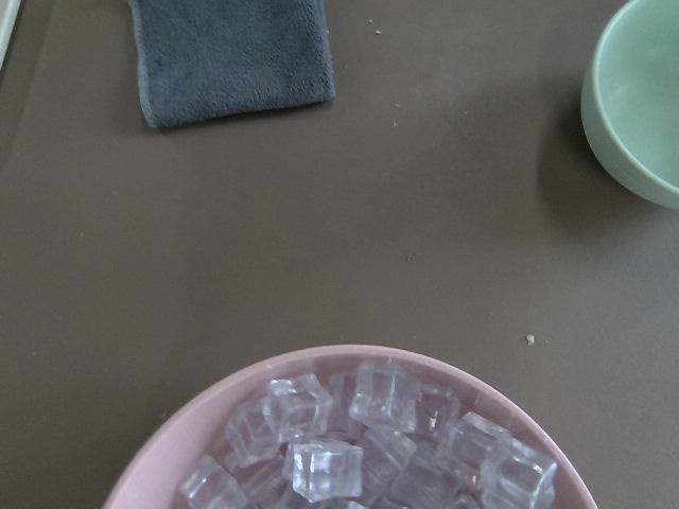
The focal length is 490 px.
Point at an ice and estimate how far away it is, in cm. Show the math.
Position in the image: (387, 391)
Endpoints: (356, 390), (415, 399)
Apparent span = √((415 - 356)² + (399 - 390)²) = 60 px
Physical span ≈ 2.5 cm
Distance = focal length × physical span / apparent span = 490 × 2.5 / 60 = 20.4 cm
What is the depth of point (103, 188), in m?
0.313
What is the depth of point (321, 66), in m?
0.310
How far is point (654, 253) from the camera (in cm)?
29.6
